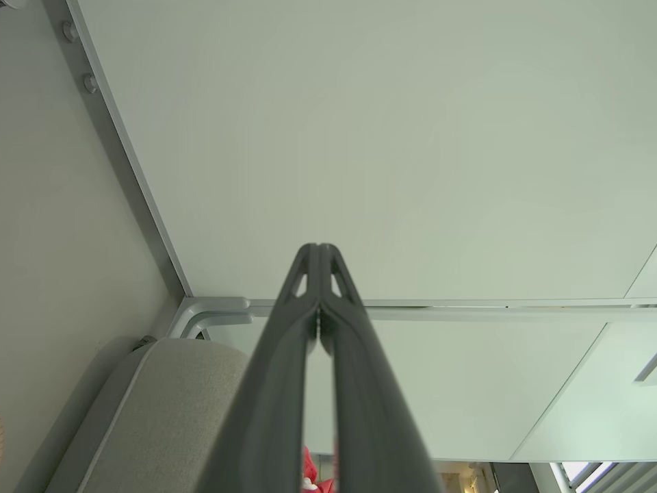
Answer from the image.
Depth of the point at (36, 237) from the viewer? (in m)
0.53 m or so.

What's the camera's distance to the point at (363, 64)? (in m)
It's 0.59 m away.

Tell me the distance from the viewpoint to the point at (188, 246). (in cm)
I'd say 81 cm.

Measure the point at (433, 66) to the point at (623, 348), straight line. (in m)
I get 0.92 m.

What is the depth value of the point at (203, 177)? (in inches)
Around 28 in.

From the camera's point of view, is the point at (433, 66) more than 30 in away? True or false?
false

